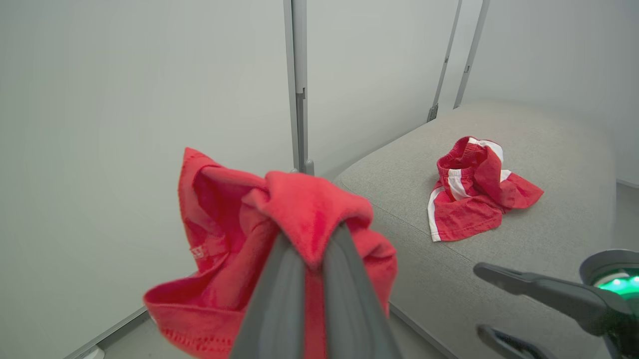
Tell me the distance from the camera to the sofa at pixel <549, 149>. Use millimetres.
approximately 677 millimetres
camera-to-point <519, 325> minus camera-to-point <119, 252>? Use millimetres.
approximately -168 millimetres
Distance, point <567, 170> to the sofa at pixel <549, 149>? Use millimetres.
approximately 119 millimetres
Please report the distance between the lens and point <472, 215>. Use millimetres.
approximately 440 millimetres
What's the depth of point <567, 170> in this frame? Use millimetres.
approximately 584 millimetres
